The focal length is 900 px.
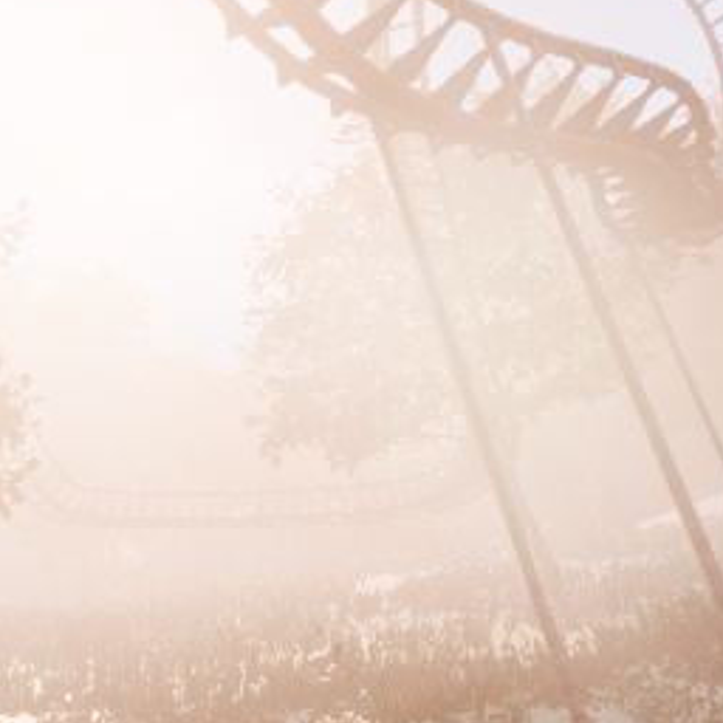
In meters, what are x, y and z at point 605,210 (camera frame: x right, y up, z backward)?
(4.61, 2.99, -17.30)

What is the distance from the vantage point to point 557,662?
10.7 m

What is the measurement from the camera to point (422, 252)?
11.9 meters

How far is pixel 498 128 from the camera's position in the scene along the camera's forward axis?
39.4 feet

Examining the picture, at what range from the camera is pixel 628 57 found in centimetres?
1301

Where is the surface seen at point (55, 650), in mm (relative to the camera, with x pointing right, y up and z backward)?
(-11846, -10752, -35820)

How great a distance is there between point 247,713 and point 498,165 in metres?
19.1

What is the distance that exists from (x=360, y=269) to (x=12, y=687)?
1834 cm

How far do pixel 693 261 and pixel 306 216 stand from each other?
52.9 m

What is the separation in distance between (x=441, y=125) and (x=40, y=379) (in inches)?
2884

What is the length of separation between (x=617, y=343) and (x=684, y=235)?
9.87 m

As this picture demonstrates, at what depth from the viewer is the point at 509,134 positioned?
1214 cm

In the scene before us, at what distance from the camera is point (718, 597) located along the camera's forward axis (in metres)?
9.36

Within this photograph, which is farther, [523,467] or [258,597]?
[523,467]

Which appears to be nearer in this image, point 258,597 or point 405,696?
point 405,696

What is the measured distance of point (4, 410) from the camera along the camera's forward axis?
2508 cm

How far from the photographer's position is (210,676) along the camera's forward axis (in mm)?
26663

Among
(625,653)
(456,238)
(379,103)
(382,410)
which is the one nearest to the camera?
(379,103)

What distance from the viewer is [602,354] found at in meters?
34.7

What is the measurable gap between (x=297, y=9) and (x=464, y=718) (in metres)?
14.1

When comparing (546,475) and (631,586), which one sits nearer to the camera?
(631,586)

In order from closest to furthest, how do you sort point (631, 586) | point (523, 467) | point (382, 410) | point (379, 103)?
point (379, 103) < point (382, 410) < point (631, 586) < point (523, 467)

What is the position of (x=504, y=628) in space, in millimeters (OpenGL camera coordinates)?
(4608, -8567, -32065)
